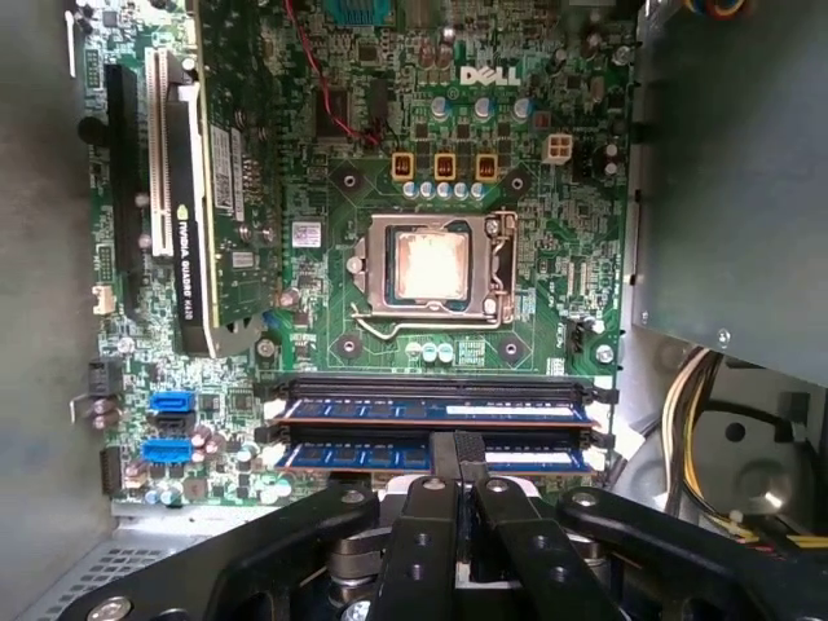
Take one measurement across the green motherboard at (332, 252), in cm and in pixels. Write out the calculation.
Real size ≈ 24.3 cm
Edge pixels: (95, 252), (621, 252)
Size in the image = 621 − 95 = 526 px
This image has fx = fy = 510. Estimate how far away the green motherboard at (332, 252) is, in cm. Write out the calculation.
Depth = focal length × real size ÷ size in the image = 510 × 24.3 ÷ 526 = 23.6 cm
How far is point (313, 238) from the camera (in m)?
0.234
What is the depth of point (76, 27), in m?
0.223
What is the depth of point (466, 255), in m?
0.228
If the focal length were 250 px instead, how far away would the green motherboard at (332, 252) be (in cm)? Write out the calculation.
Depth = focal length × real size ÷ size in the image = 250 × 24.3 ÷ 526 = 11.5 cm
